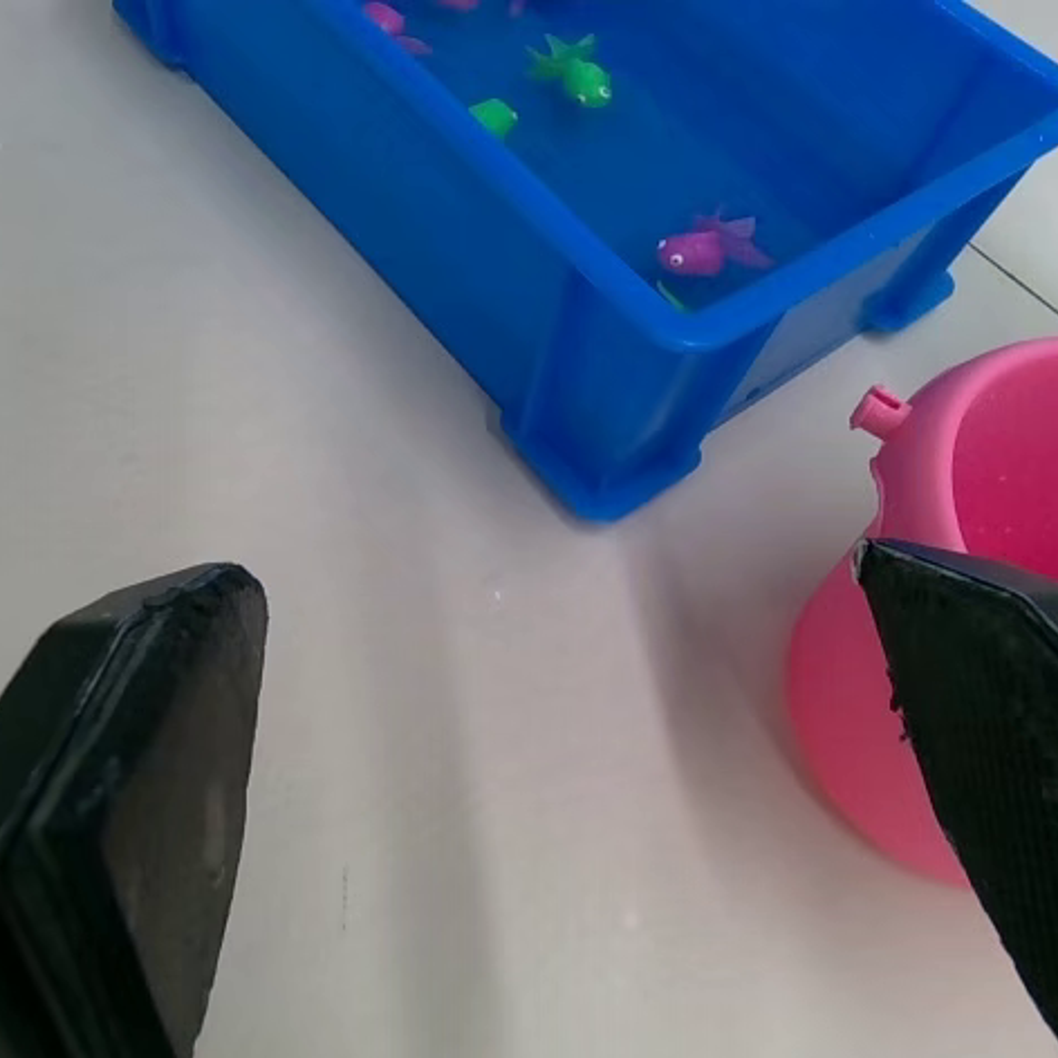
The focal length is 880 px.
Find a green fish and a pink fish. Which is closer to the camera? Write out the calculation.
Green fish: at (572, 66), depth: about 35.5 cm
Pink fish: at (720, 240), depth: about 32.2 cm
Depths: 32.2 < 35.5
Closer: pink fish
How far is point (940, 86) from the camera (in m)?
0.317
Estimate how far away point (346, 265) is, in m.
0.323
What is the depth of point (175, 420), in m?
0.279
